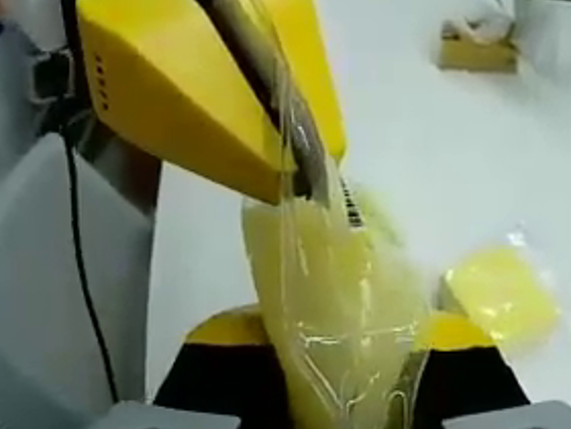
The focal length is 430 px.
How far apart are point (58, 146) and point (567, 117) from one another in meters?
0.656

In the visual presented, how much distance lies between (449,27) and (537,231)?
16.12 inches

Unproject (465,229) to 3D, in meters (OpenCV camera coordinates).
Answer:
(0.186, 0.022, 0.423)

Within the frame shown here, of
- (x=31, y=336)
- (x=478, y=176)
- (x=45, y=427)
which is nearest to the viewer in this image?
(x=45, y=427)

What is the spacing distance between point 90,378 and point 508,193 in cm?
47.8

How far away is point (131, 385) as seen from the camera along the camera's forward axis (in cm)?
38.4

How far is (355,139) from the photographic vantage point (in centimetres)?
56.5

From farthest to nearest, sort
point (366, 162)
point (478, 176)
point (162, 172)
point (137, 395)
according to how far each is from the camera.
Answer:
1. point (162, 172)
2. point (366, 162)
3. point (478, 176)
4. point (137, 395)

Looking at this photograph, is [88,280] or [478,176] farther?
[478,176]

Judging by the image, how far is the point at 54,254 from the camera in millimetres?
379

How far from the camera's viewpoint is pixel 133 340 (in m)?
0.422

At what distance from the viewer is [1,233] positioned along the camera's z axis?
1.077 feet

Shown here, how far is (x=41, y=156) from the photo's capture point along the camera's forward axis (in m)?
0.393

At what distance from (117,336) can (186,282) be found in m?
0.095

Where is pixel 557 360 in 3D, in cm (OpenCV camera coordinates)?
(21.9, 13.8, 29.8)

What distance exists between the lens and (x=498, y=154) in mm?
490

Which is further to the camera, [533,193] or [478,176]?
[478,176]

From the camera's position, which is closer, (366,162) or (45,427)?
(45,427)

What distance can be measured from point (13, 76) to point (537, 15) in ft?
7.728

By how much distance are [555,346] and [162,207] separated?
462mm

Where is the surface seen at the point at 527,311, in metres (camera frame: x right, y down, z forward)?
(0.185, 0.087, 0.299)

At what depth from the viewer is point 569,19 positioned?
52.5 cm

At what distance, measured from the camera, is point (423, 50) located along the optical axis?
28.57 inches
